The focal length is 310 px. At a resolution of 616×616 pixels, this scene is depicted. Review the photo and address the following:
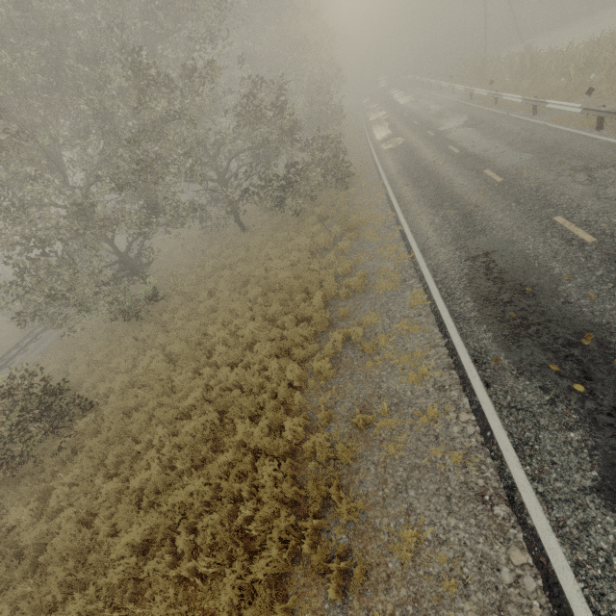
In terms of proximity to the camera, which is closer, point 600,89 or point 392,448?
point 392,448

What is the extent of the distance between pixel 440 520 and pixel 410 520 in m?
0.44

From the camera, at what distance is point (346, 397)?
7.02m

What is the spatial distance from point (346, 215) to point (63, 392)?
42.9ft

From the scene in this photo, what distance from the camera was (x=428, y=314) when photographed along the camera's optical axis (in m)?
7.93

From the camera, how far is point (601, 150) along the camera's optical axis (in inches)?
406

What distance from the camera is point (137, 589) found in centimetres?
577

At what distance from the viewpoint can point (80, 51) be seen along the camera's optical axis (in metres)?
11.4

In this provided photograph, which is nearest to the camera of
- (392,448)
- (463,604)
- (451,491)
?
(463,604)

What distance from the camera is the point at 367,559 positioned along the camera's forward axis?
4602 mm

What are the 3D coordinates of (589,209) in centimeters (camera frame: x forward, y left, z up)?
(817, -747, 262)

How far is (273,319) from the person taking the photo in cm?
1111

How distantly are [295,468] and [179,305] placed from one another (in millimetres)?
11088

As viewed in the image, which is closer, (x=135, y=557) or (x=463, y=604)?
(x=463, y=604)

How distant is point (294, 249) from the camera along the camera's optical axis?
46.5 feet

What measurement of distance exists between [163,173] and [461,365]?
1266cm

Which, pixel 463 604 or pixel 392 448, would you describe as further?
pixel 392 448

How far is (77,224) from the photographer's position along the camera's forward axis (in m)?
11.6

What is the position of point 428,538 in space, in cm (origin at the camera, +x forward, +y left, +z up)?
(450, -177, -337)

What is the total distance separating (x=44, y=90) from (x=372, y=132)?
24408 millimetres

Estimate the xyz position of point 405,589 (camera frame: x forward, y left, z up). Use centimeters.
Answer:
(419, -133, -383)

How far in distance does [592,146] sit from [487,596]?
13841 millimetres

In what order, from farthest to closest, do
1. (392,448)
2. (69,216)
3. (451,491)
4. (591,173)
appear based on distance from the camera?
(69,216) → (591,173) → (392,448) → (451,491)
